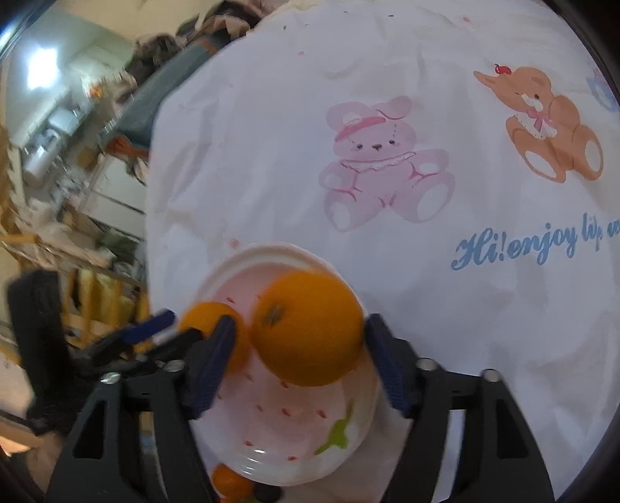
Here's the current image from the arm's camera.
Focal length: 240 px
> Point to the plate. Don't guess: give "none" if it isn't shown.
(271,252)
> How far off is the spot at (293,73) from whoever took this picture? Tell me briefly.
Looks like 26.8 centimetres.
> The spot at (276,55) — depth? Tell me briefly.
32.1 centimetres from the camera.
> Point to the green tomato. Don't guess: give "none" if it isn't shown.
none
